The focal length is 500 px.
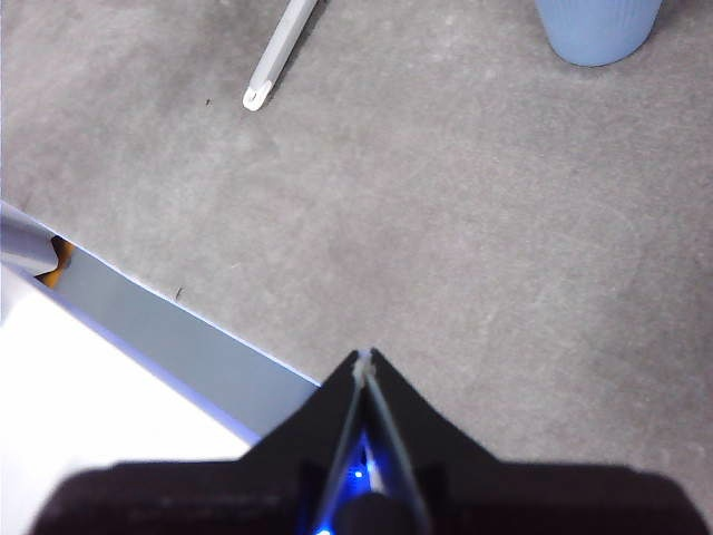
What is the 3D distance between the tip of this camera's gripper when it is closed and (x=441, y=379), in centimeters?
15.4

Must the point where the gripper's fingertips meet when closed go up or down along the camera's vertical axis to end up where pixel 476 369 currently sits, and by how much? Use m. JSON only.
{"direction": "down", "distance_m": 0.030}

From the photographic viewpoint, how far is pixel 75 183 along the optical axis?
1.486 feet

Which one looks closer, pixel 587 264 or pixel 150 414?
pixel 587 264

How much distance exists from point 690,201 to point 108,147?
440 mm

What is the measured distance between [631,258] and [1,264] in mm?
511

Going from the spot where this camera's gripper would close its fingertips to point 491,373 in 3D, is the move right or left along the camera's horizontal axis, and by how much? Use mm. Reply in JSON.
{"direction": "right", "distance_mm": 67}

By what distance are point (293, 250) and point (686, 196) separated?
22.8 cm

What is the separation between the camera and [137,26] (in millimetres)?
473

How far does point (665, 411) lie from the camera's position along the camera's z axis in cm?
23.3

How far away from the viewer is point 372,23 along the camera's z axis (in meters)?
0.359

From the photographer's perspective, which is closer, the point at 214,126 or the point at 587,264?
the point at 587,264

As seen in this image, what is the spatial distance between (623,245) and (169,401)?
11.88 inches

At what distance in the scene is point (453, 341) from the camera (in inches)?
11.02

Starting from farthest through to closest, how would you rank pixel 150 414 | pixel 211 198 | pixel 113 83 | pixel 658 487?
1. pixel 113 83
2. pixel 211 198
3. pixel 150 414
4. pixel 658 487

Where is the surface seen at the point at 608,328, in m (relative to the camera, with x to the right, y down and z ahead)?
(0.121, 0.031, 0.251)

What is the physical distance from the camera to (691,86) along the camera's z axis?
0.864 ft

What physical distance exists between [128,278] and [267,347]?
152 millimetres

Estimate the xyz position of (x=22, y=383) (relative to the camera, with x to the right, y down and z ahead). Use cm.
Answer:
(-28.1, 9.7, 41.3)

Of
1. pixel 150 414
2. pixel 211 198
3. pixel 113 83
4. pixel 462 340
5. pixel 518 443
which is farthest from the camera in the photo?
pixel 113 83

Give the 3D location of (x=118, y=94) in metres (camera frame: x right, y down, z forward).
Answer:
(-0.224, -0.156, 0.458)

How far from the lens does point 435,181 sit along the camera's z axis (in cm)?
30.9

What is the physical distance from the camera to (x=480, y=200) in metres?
0.294

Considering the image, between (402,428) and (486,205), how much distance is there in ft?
0.729

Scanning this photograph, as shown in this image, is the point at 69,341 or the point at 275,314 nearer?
the point at 275,314

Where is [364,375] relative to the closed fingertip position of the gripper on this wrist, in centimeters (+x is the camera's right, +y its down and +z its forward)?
(0.0, -0.1, -2.1)

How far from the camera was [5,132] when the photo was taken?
52.4cm
